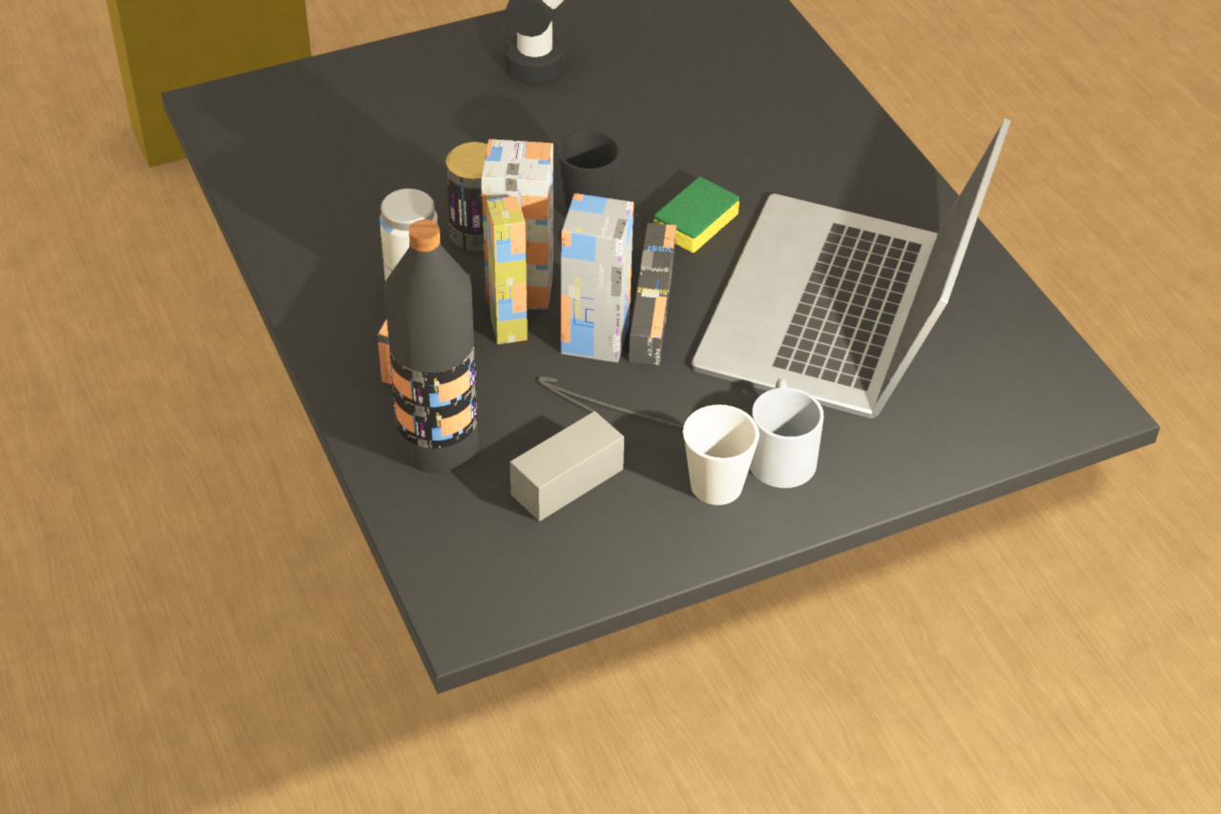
more distant: the spot at column 1195, row 400 or the laptop at column 838, row 297: the spot at column 1195, row 400
more distant: the spot at column 312, row 448 or the block at column 567, row 465: the spot at column 312, row 448
direct distance the spot at column 253, row 672–the box at column 596, row 276: 1.05m
depth to the spot at column 816, row 299: 2.28m
